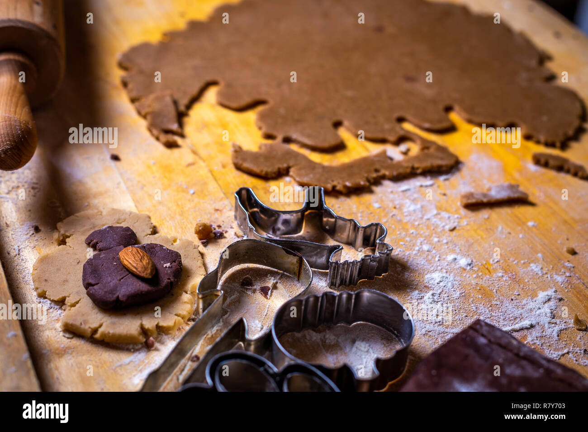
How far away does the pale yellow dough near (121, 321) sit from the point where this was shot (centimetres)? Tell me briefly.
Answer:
Depth: 35.4 cm.
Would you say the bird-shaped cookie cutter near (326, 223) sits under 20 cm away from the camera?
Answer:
No
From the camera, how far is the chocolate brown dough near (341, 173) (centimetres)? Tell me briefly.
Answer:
Estimated at 45.1 cm.
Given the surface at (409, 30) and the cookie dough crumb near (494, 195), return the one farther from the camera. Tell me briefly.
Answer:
That's the surface at (409, 30).
